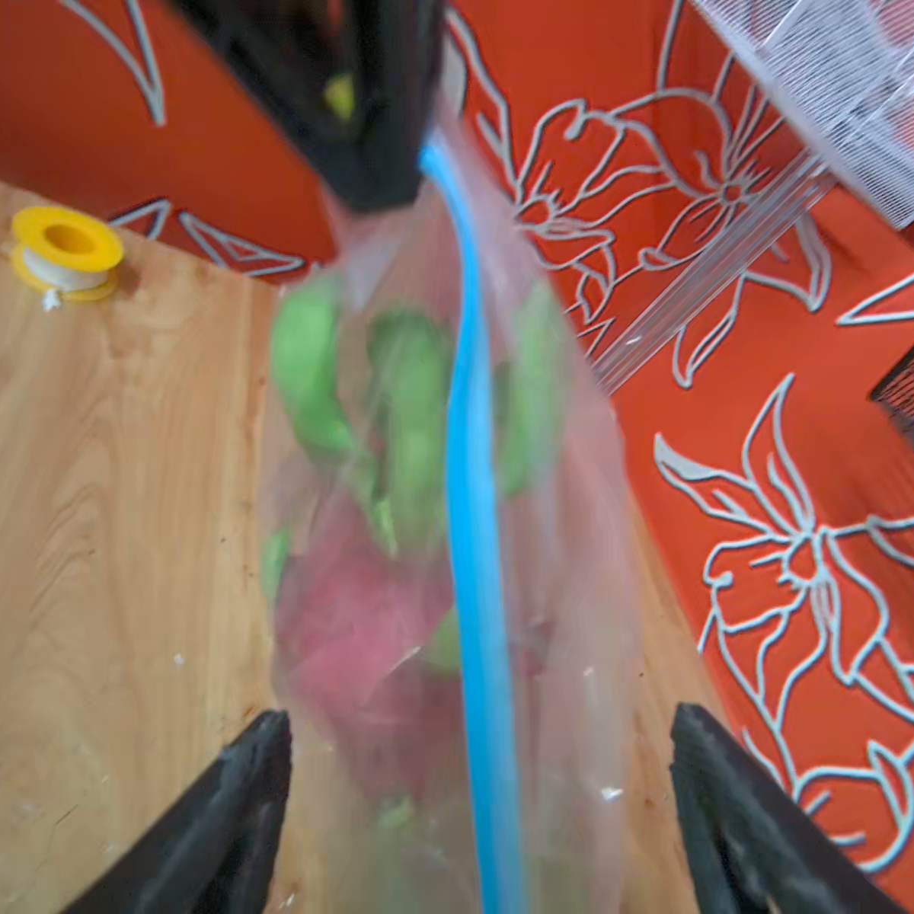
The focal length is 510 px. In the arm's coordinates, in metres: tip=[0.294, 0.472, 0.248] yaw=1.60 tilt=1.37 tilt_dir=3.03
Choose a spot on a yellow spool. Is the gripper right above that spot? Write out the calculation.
Yellow spool: pixel (68, 249)
Spot straight below the gripper: below the image
Gap right in the image ≈ -0.219 m
Gap up in the image ≈ 0.308 m
Image right, in the arm's axes = (cos(yaw), sin(yaw)) = (cos(1.60), sin(1.60)) = (-0.029, 1.000)
Image up, in the arm's axes = (-sin(yaw), cos(yaw)) = (-1.000, -0.029)
Move = gap right * image right + gap up * image up = -0.219 * (-0.029, 1.000) + 0.308 * (-1.000, -0.029) = (-0.302, -0.228) m
Goal = tip + move = (0.294, 0.472) + (-0.302, -0.228) = (-0.008, 0.244) m
Distance to move = sqrt((-0.302)^2 + (-0.228)^2) = 0.378 m
Lined up (within 0.02 m)? 0.378 >= 0.02, so no
